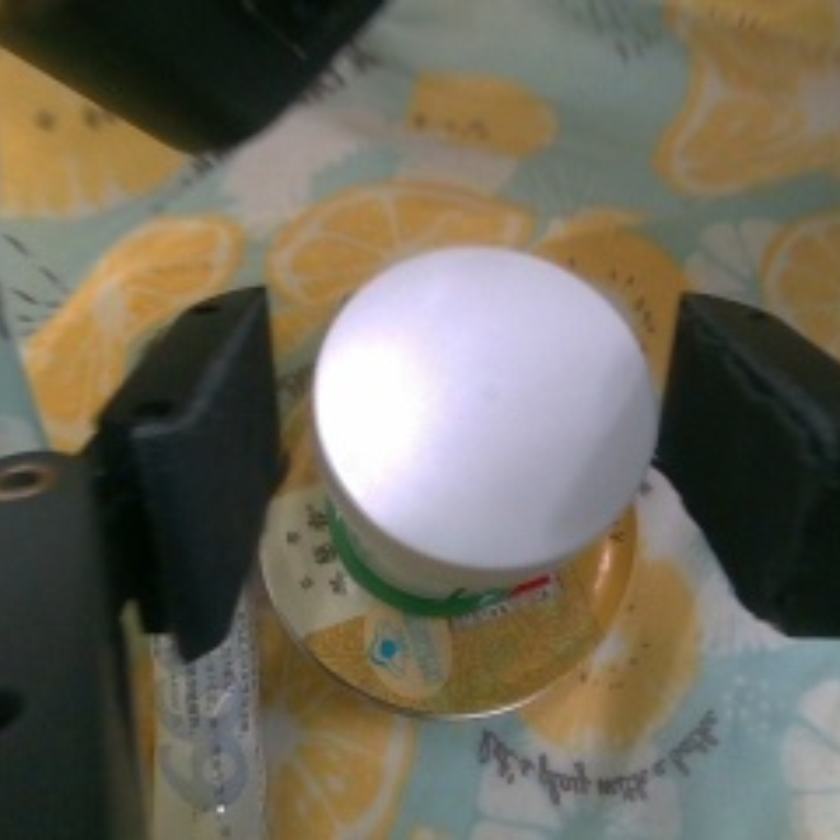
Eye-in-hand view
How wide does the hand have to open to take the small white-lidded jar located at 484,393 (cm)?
The small white-lidded jar located at 484,393: about 4.0 cm.
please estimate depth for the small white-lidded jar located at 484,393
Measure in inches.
It's roughly 3.5 in from the lens.
